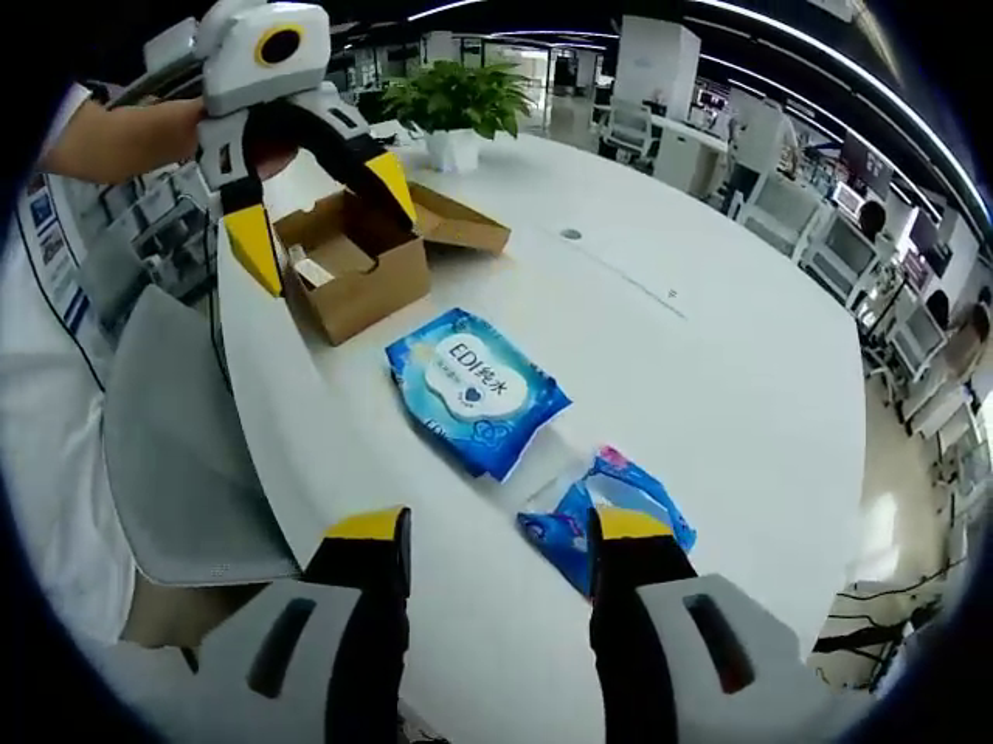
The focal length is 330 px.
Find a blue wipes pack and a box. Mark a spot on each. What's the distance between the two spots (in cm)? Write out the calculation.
Blue wipes pack: pixel (463, 378), depth ≈ 31.1 cm
Box: pixel (329, 236), depth ≈ 53.9 cm
Offset in the image plane ≈ 39.5 cm
Depth offset = 53.9 - 31.1 = 22.8 cm
Distance = √(offset in the image plane² + depth offset²) = √(39.5² + 22.8²) = 45.6 cm
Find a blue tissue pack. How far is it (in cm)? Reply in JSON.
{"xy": [615, 481], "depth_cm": 23.1}
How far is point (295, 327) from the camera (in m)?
0.405
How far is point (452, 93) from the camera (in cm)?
56.8
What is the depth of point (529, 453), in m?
0.306
